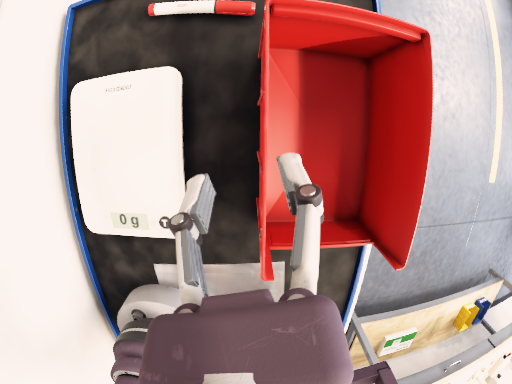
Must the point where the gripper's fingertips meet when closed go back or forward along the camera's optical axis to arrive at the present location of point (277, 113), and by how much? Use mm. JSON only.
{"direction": "forward", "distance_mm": 149}

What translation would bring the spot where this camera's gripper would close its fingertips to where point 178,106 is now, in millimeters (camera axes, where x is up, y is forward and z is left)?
(98, 130, 84)

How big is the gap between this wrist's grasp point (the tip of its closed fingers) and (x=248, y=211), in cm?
19.0

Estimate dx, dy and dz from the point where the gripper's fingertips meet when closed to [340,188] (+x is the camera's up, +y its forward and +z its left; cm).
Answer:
(0.3, 17.8, -11.8)

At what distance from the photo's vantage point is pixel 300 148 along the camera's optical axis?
29.1 cm

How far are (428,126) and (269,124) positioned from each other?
178 millimetres

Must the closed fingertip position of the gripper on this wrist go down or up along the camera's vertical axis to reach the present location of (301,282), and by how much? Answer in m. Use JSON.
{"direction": "down", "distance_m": 0.030}

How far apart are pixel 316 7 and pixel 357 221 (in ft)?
0.887

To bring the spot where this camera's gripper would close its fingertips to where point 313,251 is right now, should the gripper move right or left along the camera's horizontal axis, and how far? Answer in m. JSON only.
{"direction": "right", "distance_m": 0.026}

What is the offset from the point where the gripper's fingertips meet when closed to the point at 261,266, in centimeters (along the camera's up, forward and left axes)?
(-6.5, 7.0, -1.1)

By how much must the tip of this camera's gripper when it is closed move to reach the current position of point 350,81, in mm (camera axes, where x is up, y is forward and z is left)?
(139, 138, -126)

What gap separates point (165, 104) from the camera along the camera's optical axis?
0.258 metres

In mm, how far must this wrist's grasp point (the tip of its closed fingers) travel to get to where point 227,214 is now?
193

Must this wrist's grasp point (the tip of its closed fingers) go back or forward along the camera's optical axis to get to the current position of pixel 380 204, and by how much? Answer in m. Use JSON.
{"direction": "forward", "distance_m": 0.131}

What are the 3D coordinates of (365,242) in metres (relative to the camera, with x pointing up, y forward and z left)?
(-0.060, 0.261, -0.129)

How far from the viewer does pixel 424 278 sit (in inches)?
61.52

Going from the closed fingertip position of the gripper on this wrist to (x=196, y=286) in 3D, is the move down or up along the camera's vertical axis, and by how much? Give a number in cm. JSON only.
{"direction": "down", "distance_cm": 3.5}

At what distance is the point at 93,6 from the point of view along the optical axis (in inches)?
8.74

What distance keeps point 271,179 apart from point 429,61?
22.4 centimetres

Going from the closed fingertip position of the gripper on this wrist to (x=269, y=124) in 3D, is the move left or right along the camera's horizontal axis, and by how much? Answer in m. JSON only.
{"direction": "right", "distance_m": 0.022}
